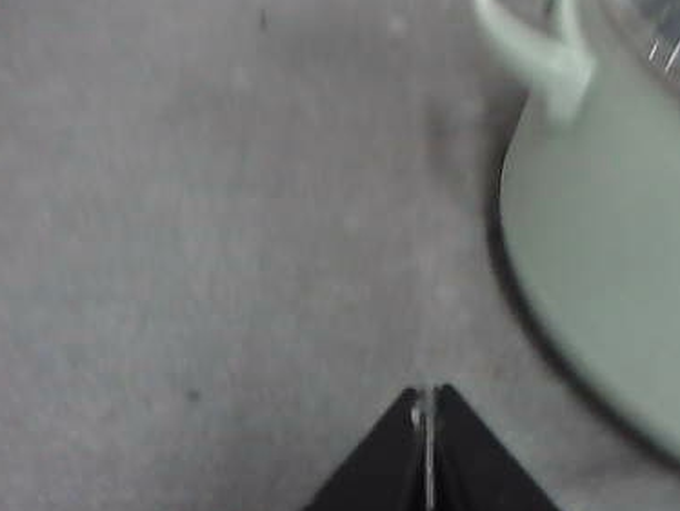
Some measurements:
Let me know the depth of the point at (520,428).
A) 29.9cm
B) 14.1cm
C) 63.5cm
A) 29.9cm
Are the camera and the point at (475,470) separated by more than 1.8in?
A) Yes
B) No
A) Yes
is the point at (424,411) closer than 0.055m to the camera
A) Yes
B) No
B) No
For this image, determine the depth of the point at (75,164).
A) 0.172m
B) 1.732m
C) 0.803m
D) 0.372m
D) 0.372m
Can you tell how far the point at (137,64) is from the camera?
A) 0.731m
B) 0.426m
B) 0.426m
